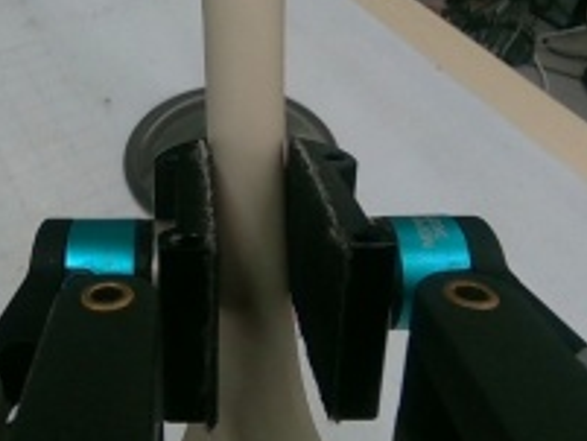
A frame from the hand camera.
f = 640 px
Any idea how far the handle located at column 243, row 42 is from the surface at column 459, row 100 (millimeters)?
Approximately 428 millimeters
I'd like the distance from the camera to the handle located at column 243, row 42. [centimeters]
Approximately 9.1 centimeters
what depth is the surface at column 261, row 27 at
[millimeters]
Approximately 91 millimeters
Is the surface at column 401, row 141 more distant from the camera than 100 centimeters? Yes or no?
No
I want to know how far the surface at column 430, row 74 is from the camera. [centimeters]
Approximately 51.1 centimeters
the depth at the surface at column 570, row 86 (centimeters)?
Approximately 158.4 centimeters
